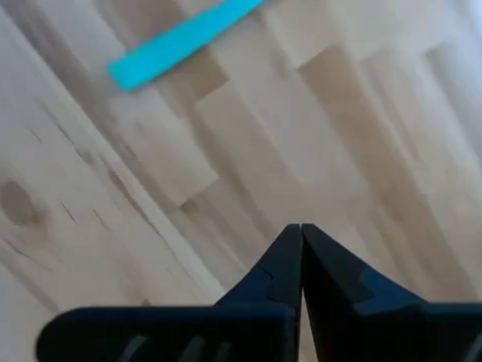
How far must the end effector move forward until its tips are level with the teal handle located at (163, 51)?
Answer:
12.1 centimeters.
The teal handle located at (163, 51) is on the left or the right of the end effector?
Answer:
Left.
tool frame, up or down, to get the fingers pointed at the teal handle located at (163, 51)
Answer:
Up.
